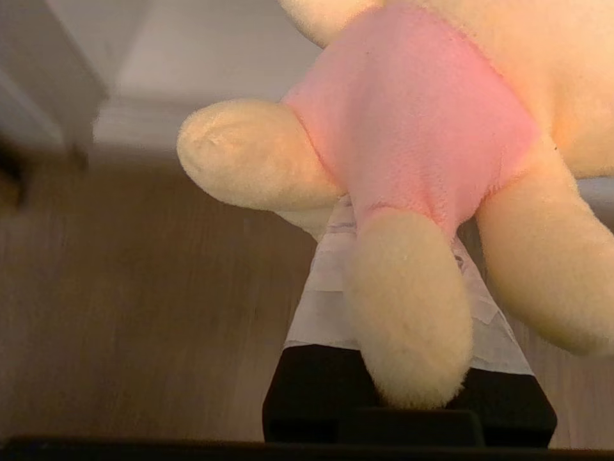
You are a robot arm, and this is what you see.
the spot at pixel (83, 251) depth (from camera) = 756mm
depth of the spot at pixel (91, 25) = 709mm
nearer of the spot at pixel (91, 403) and the spot at pixel (65, 221) = the spot at pixel (91, 403)
